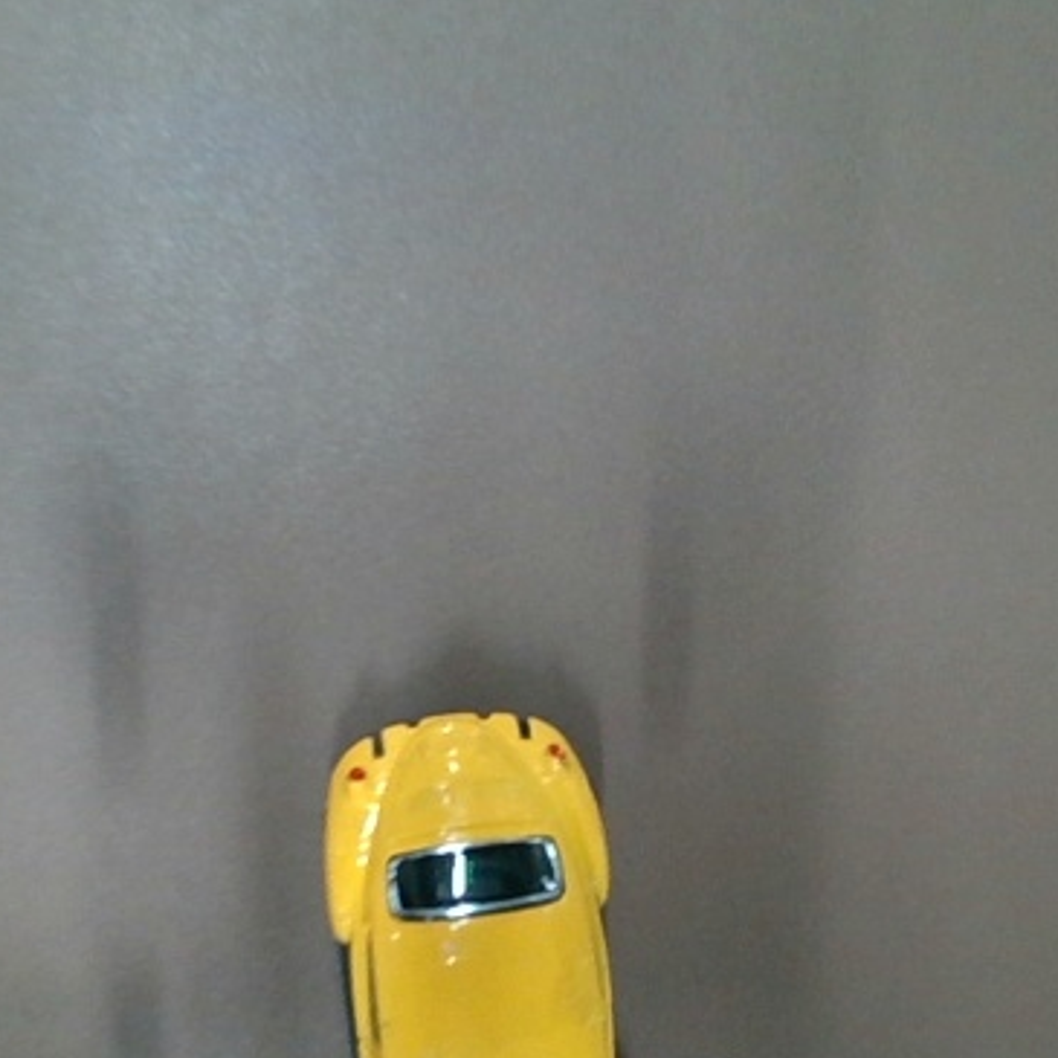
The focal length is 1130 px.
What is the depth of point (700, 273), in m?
0.193
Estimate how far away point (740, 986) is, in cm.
21.2
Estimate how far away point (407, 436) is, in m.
0.194
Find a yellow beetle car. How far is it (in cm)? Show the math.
Pixel: (462, 830)
Endpoints: (352, 1023), (609, 1001)
Apparent size = sqrt((609 - 352)^2 + (1023 - 1001)^2) = 258 px
Physical size: about 4.2 cm
Distance from the camera = focal length * physical size / apparent size = 1130 * 4.2 / 258 = 18.4 cm
